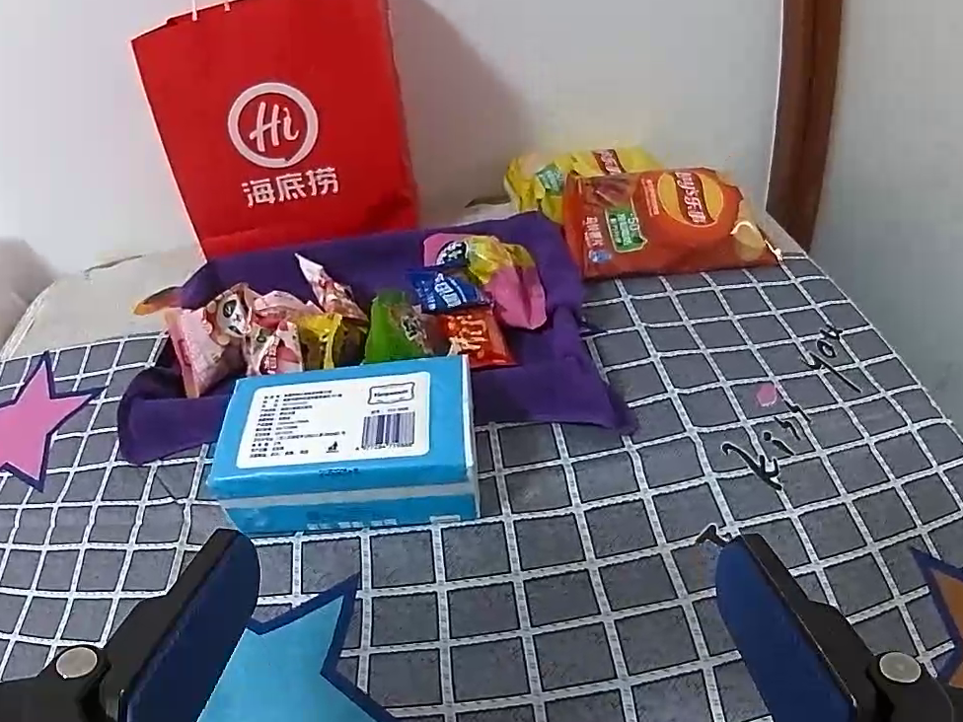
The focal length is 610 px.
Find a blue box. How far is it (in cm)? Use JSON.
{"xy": [375, 445], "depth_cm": 32.8}
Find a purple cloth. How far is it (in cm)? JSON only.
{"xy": [555, 382], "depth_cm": 39.5}
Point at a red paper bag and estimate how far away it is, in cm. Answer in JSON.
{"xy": [270, 93], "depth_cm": 46.6}
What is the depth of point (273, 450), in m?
0.331
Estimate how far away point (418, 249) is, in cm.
54.5
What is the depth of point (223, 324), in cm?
44.7
